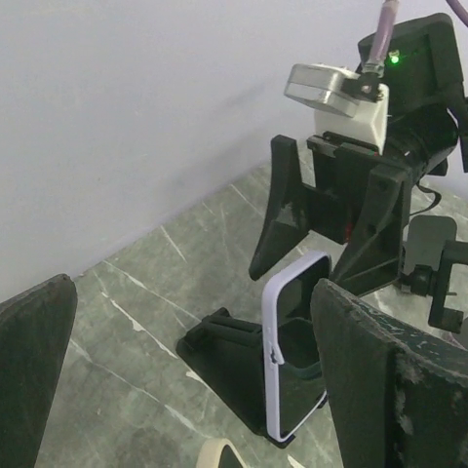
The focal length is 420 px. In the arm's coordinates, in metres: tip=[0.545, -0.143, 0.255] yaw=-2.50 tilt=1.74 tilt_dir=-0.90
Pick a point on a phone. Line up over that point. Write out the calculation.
Phone: pixel (294, 384)
Going straight down, the gripper lands: below the picture
Error right in the picture ≈ 0.100 m
Error up in the picture ≈ 0.069 m
Picture right, in the arm's axes = (cos(yaw), sin(yaw)) = (cos(-2.50), sin(-2.50)) = (-0.801, -0.598)
Picture up, in the arm's axes = (-sin(yaw), cos(yaw)) = (0.598, -0.801)
Move = error right · picture right + error up · picture up = 0.100 · (-0.801, -0.598) + 0.069 · (0.598, -0.801) = (-0.039, -0.115) m
Target = tip + move = (0.545, -0.143) + (-0.039, -0.115) = (0.506, -0.258) m
Distance to move = √((-0.039)² + (-0.115)²) = 0.121 m
Lined up already (within 0.02 m)? 0.121 ≥ 0.02, so no
